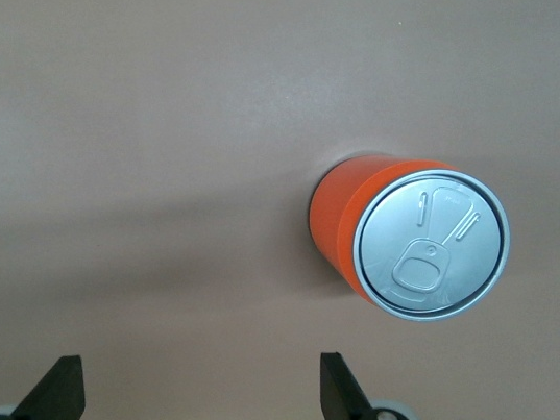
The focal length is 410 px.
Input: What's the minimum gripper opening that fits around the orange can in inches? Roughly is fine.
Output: About 6 inches.
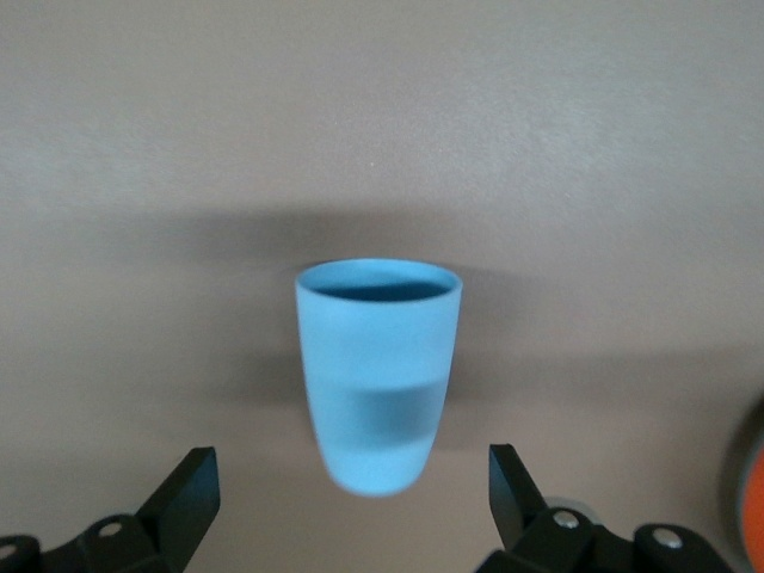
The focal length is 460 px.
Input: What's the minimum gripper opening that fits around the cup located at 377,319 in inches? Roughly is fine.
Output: About 3 inches.
